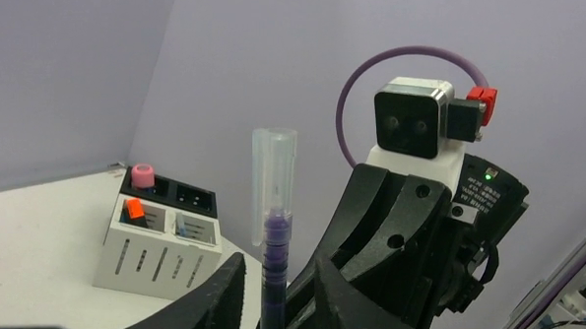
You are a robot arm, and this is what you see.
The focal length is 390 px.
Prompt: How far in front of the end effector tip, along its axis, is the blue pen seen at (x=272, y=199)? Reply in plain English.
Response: That'd be 7 mm.

